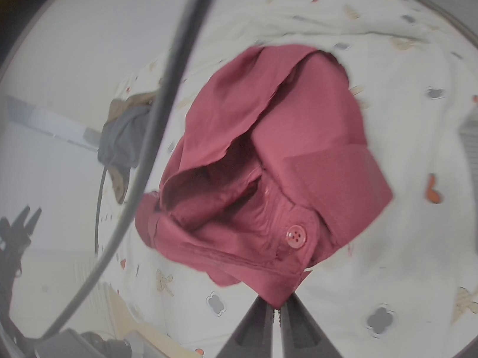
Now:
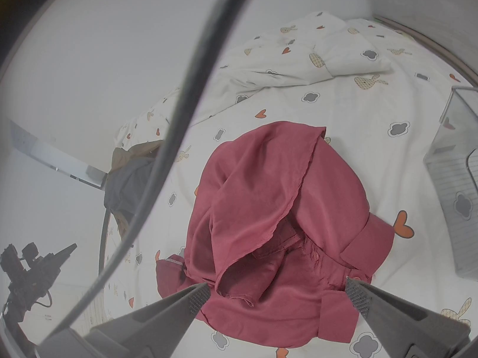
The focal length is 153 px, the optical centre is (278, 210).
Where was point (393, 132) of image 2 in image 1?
[429, 95]
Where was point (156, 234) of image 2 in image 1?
[152, 183]
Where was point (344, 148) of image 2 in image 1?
[377, 99]
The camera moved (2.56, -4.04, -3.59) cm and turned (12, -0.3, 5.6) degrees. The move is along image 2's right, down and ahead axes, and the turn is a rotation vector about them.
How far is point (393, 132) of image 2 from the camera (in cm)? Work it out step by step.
Match in image 1: (429, 95)
Lens distortion: too large to triangulate
Depth by eye ~ 23.3 cm
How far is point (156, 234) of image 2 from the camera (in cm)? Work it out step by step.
Match in image 1: (152, 183)
Lens distortion: too large to triangulate
Depth by eye ~ 41.7 cm
